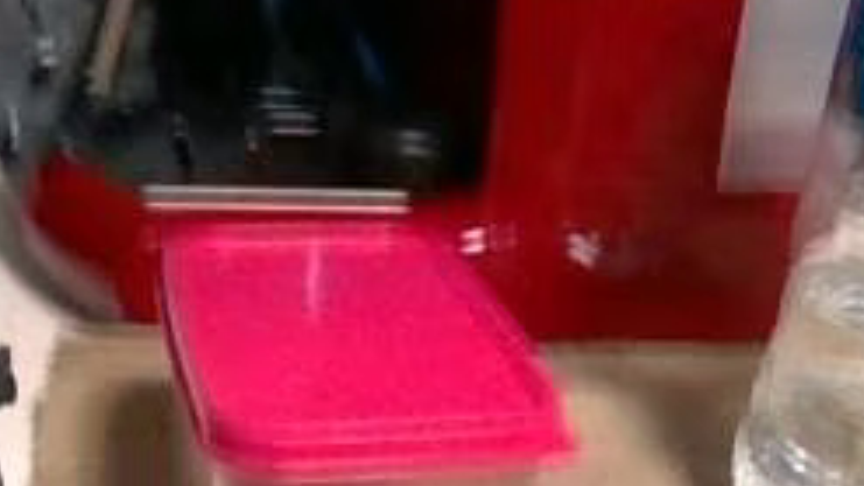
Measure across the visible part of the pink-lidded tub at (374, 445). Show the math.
Actual size ≈ 6.3 cm
Endpoints: (191, 464), (563, 426)
Apparent size = √((563 - 191)² + (464 - 426)²) = 374 px
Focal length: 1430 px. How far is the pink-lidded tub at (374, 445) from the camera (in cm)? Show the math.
Depth = focal length · actual size / apparent size = 1430 · 6.3 / 374 = 24.1 cm
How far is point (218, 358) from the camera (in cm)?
25.8
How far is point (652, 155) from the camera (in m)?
0.39
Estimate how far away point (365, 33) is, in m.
0.49
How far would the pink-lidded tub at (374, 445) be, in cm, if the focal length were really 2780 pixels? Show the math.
Depth = focal length · actual size / apparent size = 2780 · 6.3 / 374 = 46.8 cm
